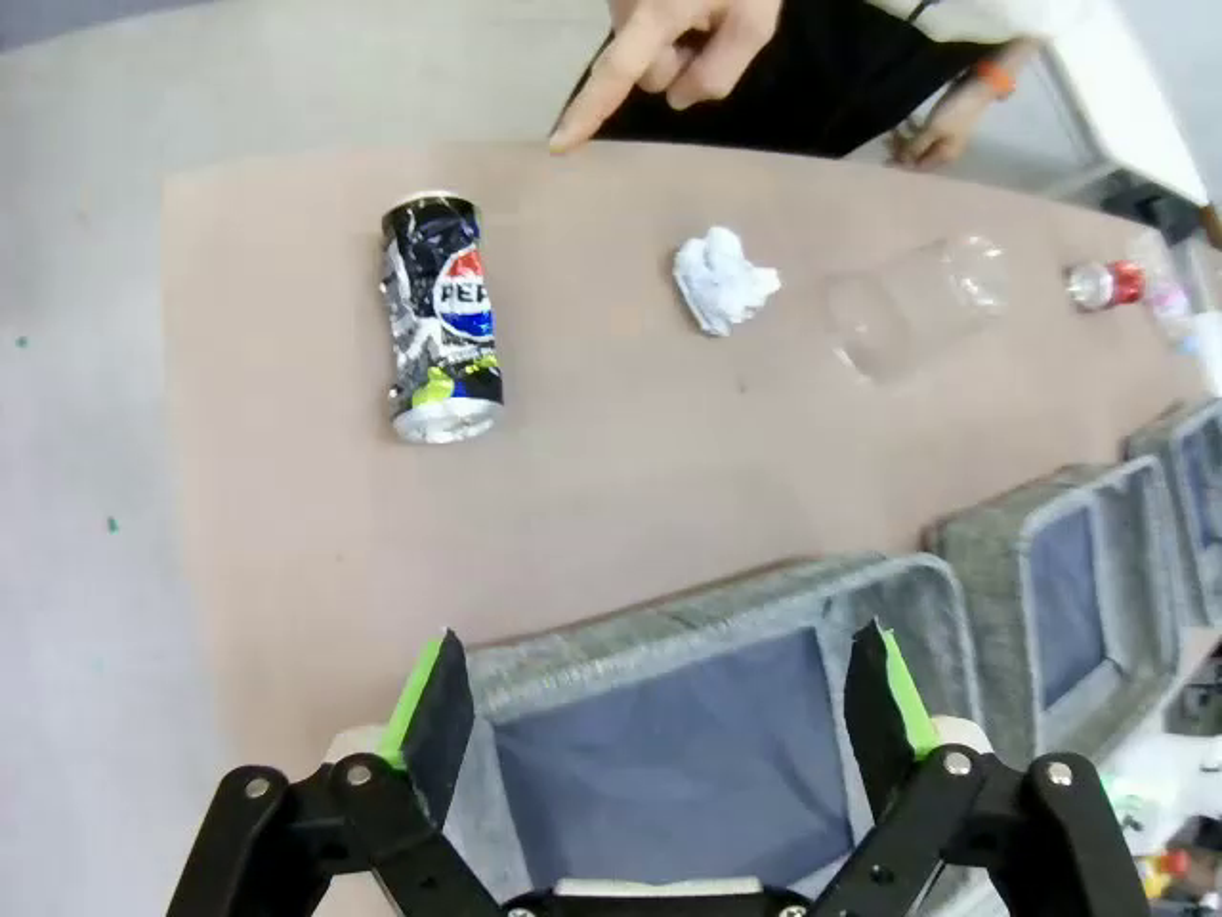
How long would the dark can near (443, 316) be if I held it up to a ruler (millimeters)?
123 mm.

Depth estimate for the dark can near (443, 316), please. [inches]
12.1 in.

